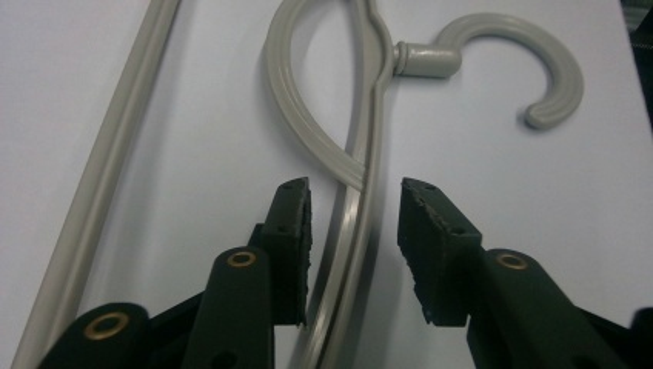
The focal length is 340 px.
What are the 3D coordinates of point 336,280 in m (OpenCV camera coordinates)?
(0.003, 0.032, 0.113)

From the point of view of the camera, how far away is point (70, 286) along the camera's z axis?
109mm

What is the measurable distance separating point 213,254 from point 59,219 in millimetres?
60

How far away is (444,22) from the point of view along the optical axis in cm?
16.8

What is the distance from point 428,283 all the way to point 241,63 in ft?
0.417

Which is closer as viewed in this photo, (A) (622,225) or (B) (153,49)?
(A) (622,225)

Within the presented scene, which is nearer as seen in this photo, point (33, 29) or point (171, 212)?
point (171, 212)

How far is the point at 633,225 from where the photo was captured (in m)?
0.126

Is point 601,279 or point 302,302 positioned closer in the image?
point 302,302

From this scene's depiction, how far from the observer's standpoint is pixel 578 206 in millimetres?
128

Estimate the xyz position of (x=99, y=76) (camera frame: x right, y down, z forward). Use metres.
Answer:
(-0.103, -0.049, 0.149)

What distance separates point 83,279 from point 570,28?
24.0cm

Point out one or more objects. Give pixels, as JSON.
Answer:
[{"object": "hanger", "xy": [362, 176]}]

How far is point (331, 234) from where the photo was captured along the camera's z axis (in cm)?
12.2

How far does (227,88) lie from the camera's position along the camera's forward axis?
0.485 ft

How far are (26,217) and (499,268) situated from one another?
0.506ft

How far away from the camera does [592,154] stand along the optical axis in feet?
0.453

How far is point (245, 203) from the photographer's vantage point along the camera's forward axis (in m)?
0.125
